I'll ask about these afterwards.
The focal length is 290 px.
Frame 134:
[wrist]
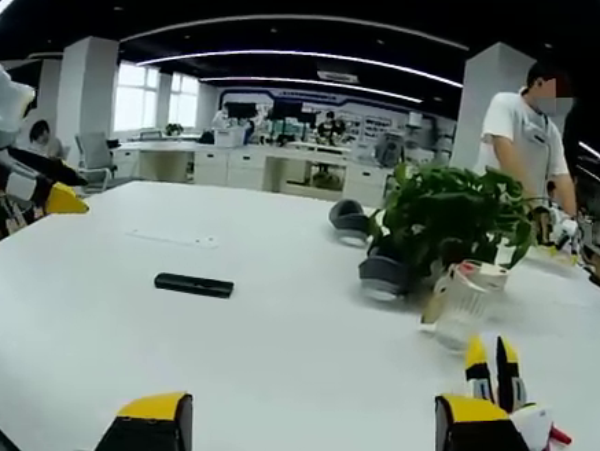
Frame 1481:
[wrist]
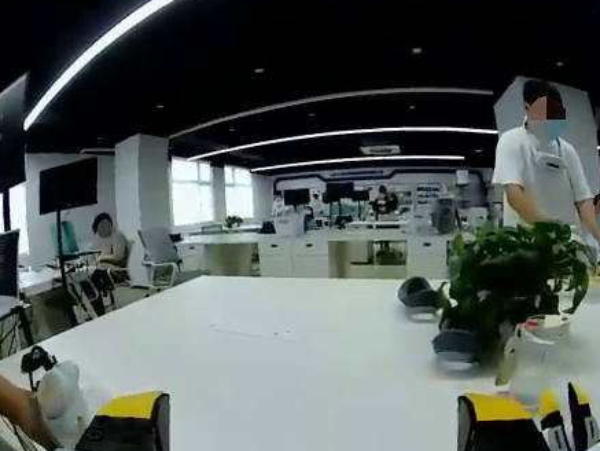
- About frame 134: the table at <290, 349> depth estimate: 374 mm
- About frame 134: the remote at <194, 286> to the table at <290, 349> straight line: 214 mm
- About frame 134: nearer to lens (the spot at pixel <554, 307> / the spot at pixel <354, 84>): the spot at pixel <554, 307>
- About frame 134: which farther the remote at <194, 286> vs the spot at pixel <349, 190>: the spot at pixel <349, 190>
